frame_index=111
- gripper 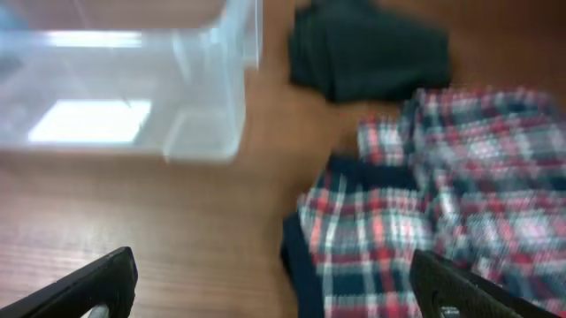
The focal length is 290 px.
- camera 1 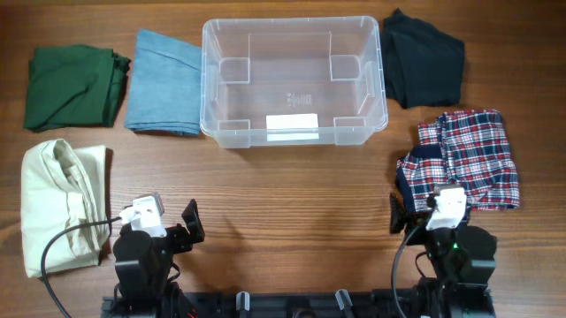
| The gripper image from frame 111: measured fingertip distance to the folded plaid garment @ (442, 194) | 16.3 centimetres |
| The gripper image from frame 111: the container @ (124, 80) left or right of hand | left |
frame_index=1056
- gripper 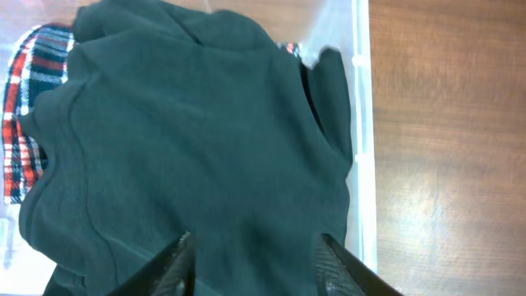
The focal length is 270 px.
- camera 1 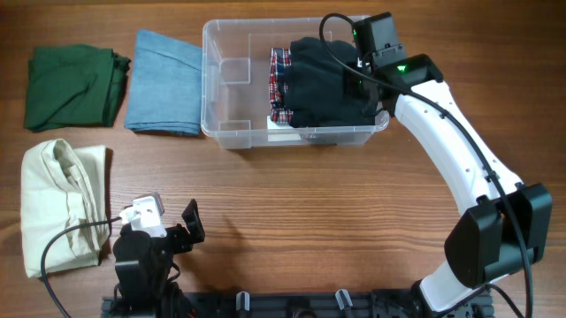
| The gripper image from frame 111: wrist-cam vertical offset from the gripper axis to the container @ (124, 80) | 3.7 centimetres up |
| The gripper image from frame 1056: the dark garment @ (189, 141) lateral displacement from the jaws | 5.4 centimetres left |
